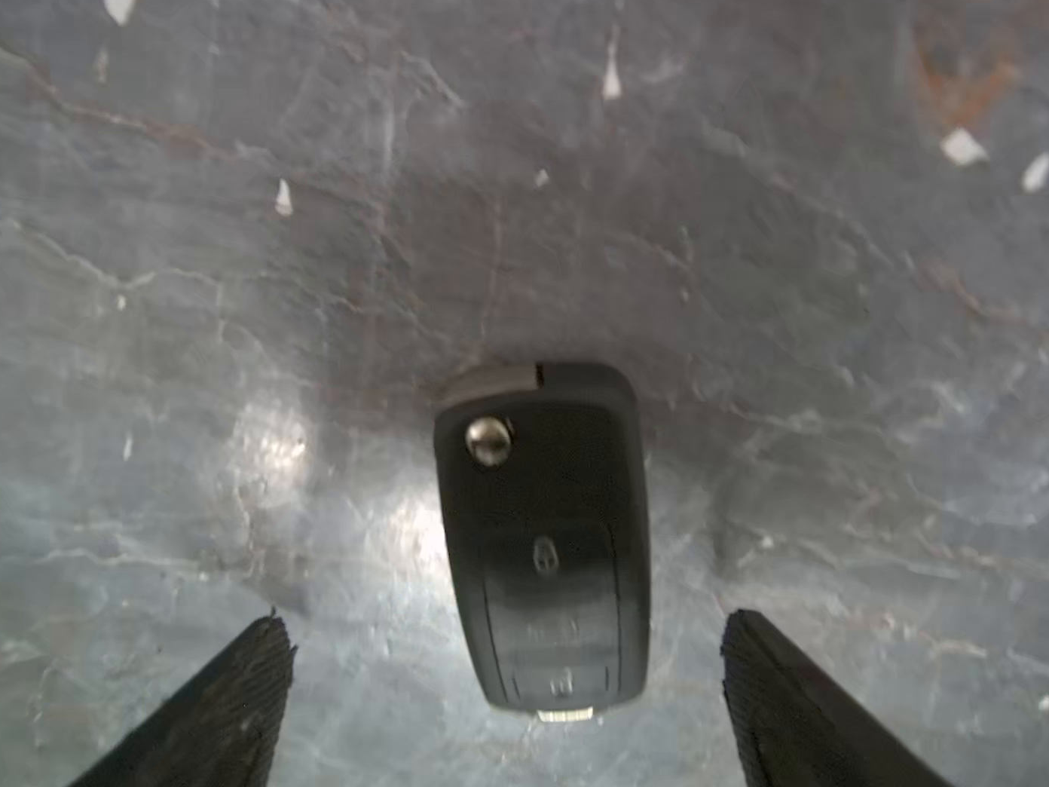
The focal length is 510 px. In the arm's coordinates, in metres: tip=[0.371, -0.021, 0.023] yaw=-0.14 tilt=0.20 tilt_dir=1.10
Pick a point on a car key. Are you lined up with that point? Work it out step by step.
Car key: pixel (540, 542)
Where the gripper would land: (506, 650)
Gap right in the picture ≈ 0.005 m
Gap up in the picture ≈ 0.028 m
Picture right, in the arm's axes = (cos(yaw), sin(yaw)) = (cos(-0.14), sin(-0.14)) = (0.990, -0.140)
Picture up, in the arm's axes = (-sin(yaw), cos(yaw)) = (0.140, 0.990)
Move = gap right * picture right + gap up * picture up = 0.005 * (0.990, -0.140) + 0.028 * (0.140, 0.990) = (0.009, 0.027) m
Goal = tip + move = (0.371, -0.021) + (0.009, 0.027) = (0.380, 0.006) m
Length of the move = sqrt(0.009^2 + 0.027^2) = 0.028 m
Lined up (within 0.02 m)? 0.028 >= 0.02, so no
